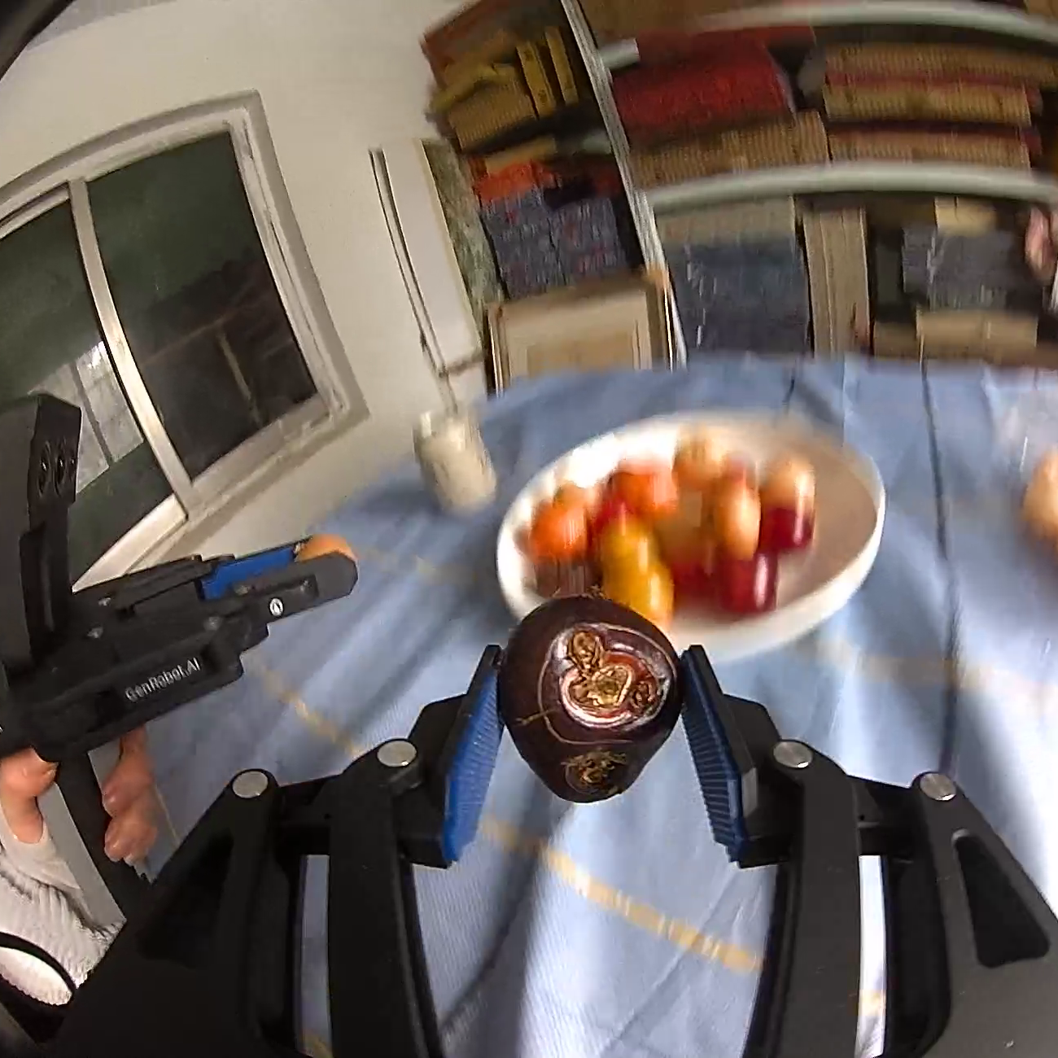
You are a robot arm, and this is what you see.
Input: State whether the dark fruit near [588, 688] lies to the right or left of the white plate near [792, 435] as seen in the image.
Output: left
Input: Is the dark fruit near [588, 688] less than 2 centimeters in width?
Output: no
Input: Toward the dark fruit near [588, 688] in the image: is the white plate near [792, 435] moved up or down?
Output: down
Input: Would a robot that picked up the white plate near [792, 435] and carried it to the dark fruit near [588, 688] need to move it farther from the camera or closer to the camera?
Output: closer
